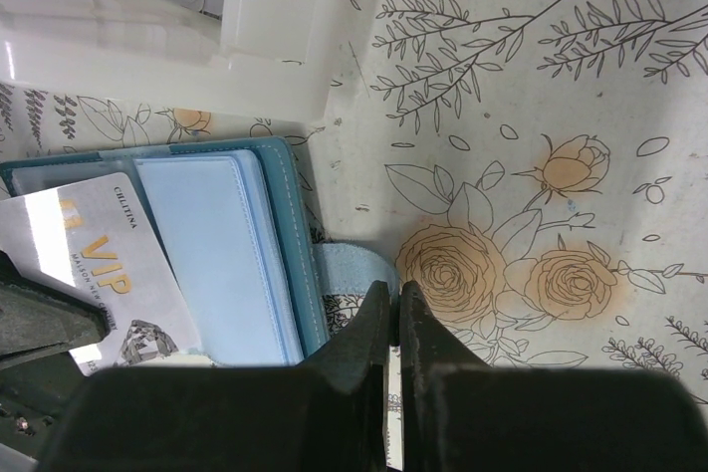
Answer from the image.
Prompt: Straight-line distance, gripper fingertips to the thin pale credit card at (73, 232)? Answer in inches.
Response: 5.3

